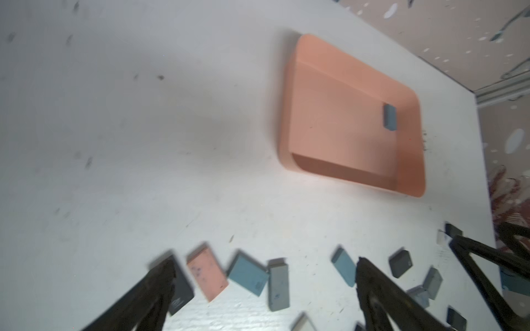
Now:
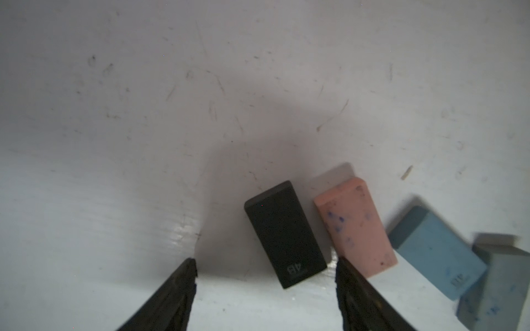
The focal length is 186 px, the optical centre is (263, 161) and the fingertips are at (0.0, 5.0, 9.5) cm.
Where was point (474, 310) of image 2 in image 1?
[270, 299]
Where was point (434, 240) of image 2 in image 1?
[243, 267]
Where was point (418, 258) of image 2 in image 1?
[238, 279]
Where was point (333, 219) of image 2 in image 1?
[195, 270]
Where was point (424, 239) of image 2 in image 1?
[239, 268]
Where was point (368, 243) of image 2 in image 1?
[213, 277]
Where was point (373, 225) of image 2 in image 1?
[214, 268]
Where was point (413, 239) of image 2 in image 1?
[234, 270]
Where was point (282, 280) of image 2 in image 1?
[170, 310]
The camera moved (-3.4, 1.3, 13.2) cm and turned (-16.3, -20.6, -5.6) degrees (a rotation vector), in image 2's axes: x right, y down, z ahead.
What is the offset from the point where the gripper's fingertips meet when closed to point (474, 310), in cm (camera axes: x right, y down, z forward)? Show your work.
Match in image 1: (270, 299)
Lens distortion: small
Corrected for the turn = (270, 299) rotated by (16.3, 20.6, 5.6) degrees = (324, 238)
Disparity in x = 324 − 474 = -150 px
Pixels from centre = 324 − 263 = 61 px
Depth = (focal length × move right − pixels from centre × move ahead) ÷ disparity = (186 × (-3.4) − 61 × 13.2) ÷ (-150) = (-632.4 − 805.2) ÷ (-150) = -1437.6 ÷ (-150) = 9.6 cm
Right of the camera ≈ 10.9 cm
Down from the camera ≈ 7.2 cm
From the fingertips = (right, down, depth) − fingertips = (10.9, 7.2, 9.6) − (0.0, 5.0, 9.5) = (10.9, 2.2, 0.1) cm
Is that point where the fingertips would close? no
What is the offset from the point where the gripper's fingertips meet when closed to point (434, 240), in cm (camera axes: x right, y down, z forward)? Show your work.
Match in image 1: (243, 267)
Lens distortion: small
Corrected for the turn = (243, 267) rotated by (16.3, 20.6, 5.6) degrees = (303, 207)
Disparity in x = 303 − 434 = -131 px
Pixels from centre = 303 − 263 = 40 px
Depth = (focal length × move right − pixels from centre × move ahead) ÷ disparity = (186 × (-3.4) − 40 × 13.2) ÷ (-131) = (-632.4 − 528) ÷ (-131) = -1160.4 ÷ (-131) = 8.9 cm
Right of the camera ≈ 8.1 cm
Down from the camera ≈ 3.5 cm
From the fingertips = (right, down, depth) − fingertips = (8.1, 3.5, 8.9) − (0.0, 5.0, 9.5) = (8.1, -1.5, -0.6) cm
Is that point where the fingertips would close? no
